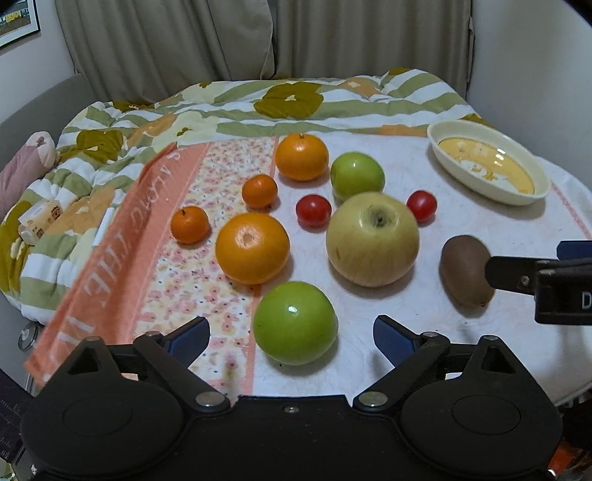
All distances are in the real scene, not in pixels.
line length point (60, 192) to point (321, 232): 0.903 meters
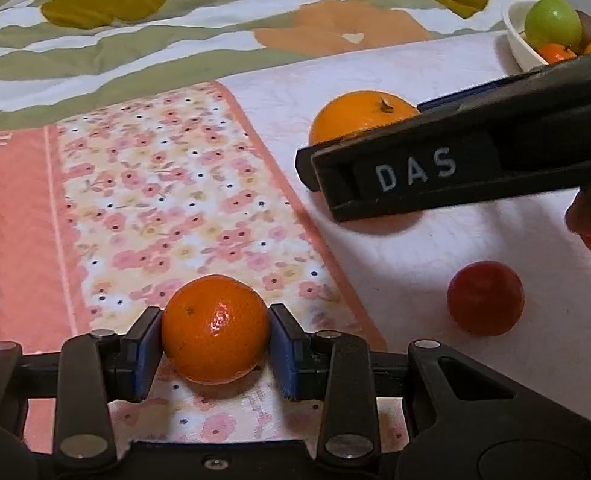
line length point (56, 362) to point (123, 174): 0.144 meters
